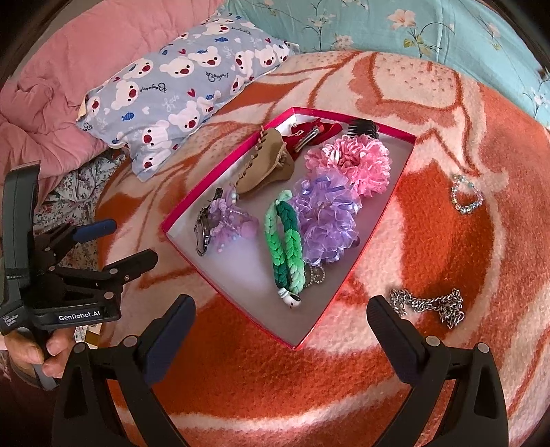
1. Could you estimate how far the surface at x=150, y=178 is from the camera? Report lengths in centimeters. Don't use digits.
Thirty-seven centimetres
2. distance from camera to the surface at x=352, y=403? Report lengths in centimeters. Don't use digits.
Thirteen centimetres
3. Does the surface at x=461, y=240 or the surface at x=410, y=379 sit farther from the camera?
The surface at x=461, y=240
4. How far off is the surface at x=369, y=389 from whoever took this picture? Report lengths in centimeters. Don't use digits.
Thirteen centimetres
